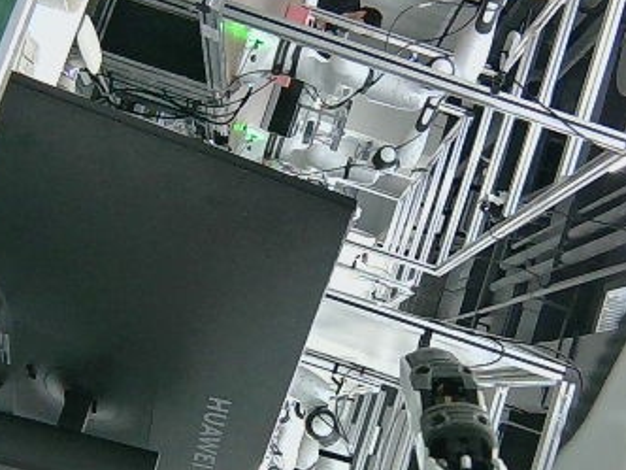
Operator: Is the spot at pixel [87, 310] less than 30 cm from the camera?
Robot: nope
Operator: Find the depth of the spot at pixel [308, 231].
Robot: 54 cm
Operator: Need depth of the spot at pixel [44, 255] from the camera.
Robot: 62 cm
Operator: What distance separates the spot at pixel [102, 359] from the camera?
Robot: 67 cm
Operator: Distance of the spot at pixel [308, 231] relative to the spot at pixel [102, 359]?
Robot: 23 cm
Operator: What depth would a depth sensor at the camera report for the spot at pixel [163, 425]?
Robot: 70 cm
